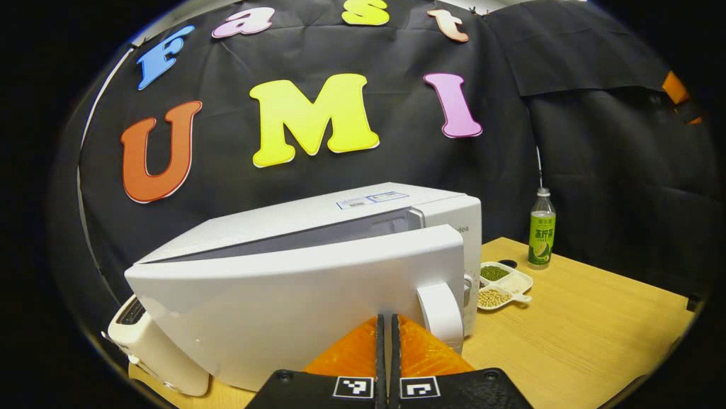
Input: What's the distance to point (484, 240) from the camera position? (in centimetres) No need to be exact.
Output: ~68 cm.
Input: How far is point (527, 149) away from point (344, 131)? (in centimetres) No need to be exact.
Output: ~69 cm.
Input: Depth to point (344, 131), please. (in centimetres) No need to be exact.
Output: ~55 cm.
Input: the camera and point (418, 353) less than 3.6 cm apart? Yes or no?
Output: No.
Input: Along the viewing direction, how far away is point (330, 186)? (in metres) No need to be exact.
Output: ~0.55 m.
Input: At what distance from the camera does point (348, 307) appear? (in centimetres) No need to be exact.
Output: ~12 cm.
